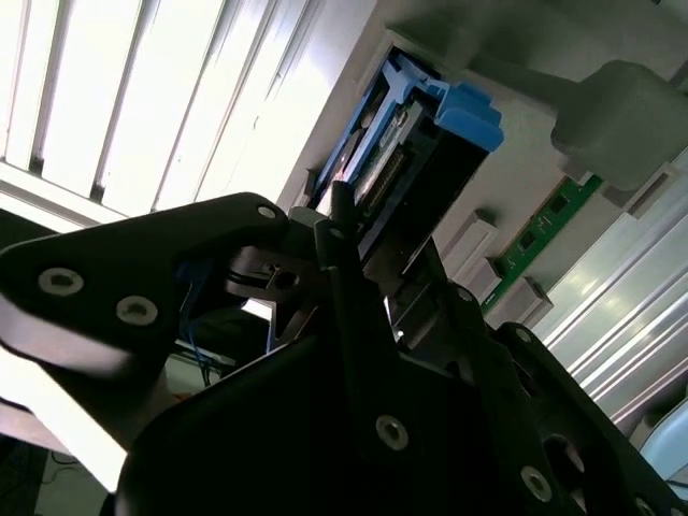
Query: How long would a straight line from the spot at x=159, y=159 to the spot at x=318, y=43 be in mm?
Result: about 125 mm
Query: Need to know if the spot at x=159, y=159 is further from the camera than the spot at x=636, y=100.
Result: yes
Query: For this image, is the spot at x=276, y=70 less than 500 mm away from the camera?
Result: yes
Query: How far into the scene is the spot at x=664, y=418, counting from the camera in mm?
Result: about 346 mm
Query: Is the separation between the spot at x=632, y=326 and the camera under 200 mm?
Result: no
Query: How far into the scene is the spot at x=318, y=43, counting from the camera in mm?
Result: about 239 mm
